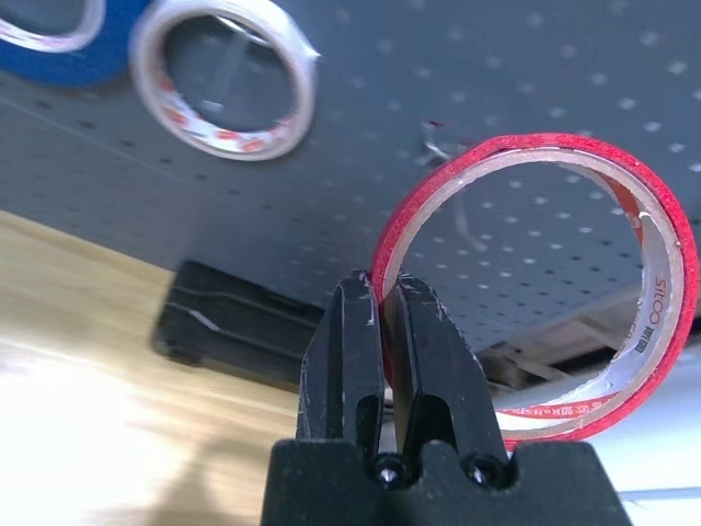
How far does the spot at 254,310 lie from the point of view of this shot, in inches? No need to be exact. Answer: Approximately 16 in.
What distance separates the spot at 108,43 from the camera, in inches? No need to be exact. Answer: The camera is 8 in from the spot at 108,43.
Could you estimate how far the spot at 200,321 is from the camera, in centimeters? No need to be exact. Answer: Somewhere near 37 cm.
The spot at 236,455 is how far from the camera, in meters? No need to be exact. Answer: The spot at 236,455 sits about 0.37 m away.
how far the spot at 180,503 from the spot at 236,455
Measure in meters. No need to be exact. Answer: About 0.06 m, straight-line.
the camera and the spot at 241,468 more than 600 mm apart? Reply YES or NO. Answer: NO.
